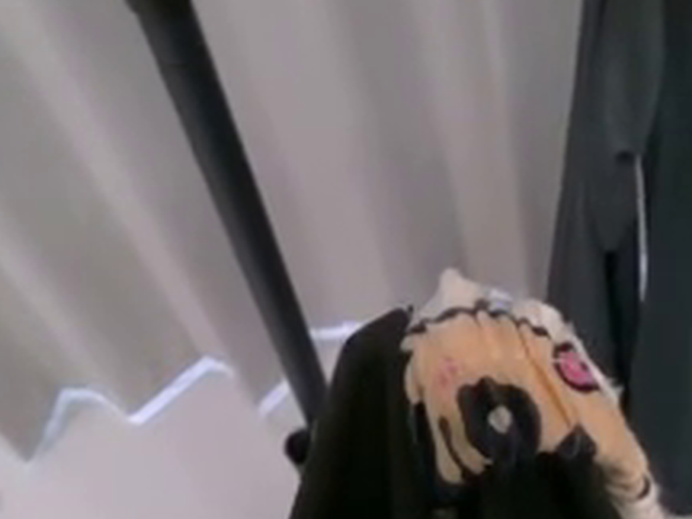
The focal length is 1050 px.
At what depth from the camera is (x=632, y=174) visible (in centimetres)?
65.8

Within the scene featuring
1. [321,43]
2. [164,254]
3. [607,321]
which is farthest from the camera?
[164,254]

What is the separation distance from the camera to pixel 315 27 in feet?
3.686

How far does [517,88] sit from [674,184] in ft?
1.974

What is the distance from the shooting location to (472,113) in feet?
4.156

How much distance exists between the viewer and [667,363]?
2.553 feet

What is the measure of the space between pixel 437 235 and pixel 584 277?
660mm

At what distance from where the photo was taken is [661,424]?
0.834m

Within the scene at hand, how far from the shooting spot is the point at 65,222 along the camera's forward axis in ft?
4.176

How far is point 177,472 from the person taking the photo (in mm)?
1474

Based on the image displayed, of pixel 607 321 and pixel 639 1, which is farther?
pixel 607 321

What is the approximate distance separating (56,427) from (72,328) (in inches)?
9.09

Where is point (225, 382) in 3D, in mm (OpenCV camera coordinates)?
(-179, 187, 1546)

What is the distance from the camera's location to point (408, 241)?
1.413 m

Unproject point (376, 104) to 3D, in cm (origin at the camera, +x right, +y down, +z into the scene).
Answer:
(3.5, -17.5, 122.2)

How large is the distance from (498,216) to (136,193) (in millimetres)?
479

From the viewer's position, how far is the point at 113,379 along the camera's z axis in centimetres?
149.1

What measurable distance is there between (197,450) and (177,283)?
0.881 feet

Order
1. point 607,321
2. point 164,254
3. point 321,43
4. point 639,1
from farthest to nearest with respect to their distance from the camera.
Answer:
point 164,254
point 321,43
point 607,321
point 639,1

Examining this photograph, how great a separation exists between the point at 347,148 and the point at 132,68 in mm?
281

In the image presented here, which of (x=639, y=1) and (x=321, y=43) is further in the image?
(x=321, y=43)

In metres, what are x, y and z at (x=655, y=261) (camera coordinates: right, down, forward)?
(0.208, 0.002, 0.707)

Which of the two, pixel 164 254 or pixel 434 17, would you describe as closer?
pixel 434 17
